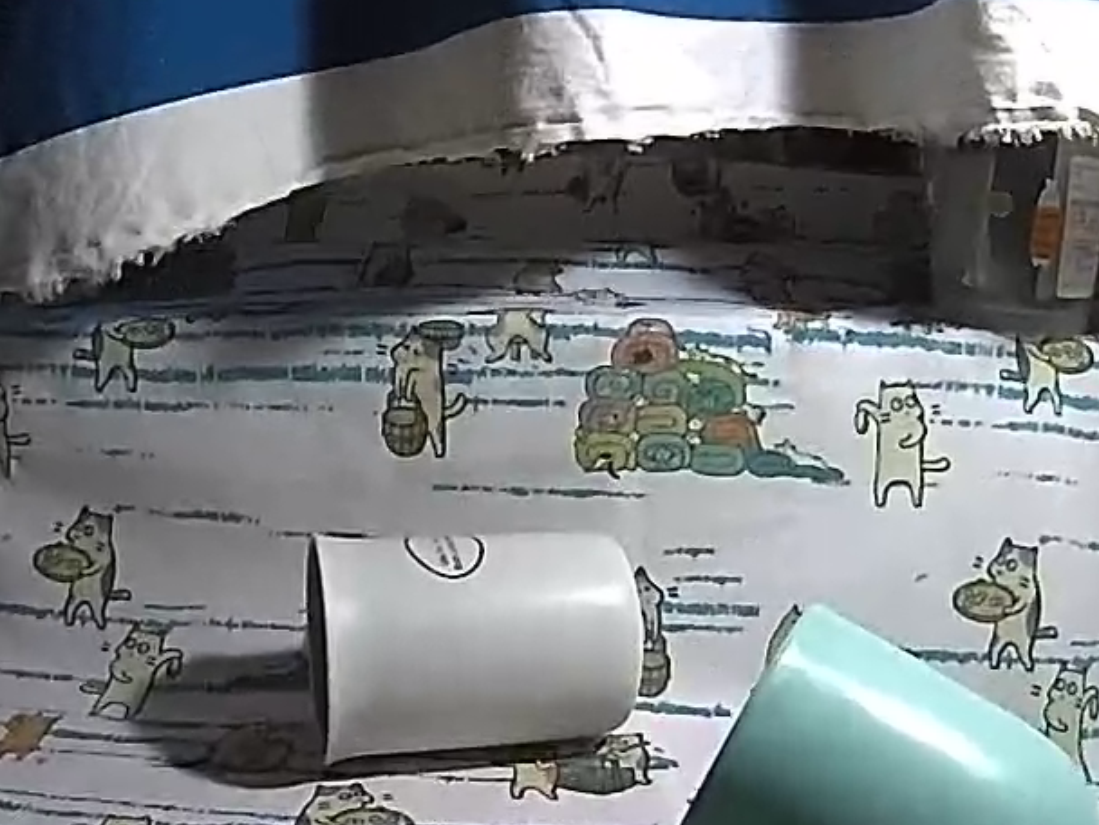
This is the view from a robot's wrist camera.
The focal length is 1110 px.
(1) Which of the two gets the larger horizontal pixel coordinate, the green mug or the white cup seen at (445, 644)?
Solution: the green mug
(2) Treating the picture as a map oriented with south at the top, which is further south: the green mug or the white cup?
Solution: the white cup
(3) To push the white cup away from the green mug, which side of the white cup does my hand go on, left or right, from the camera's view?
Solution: right
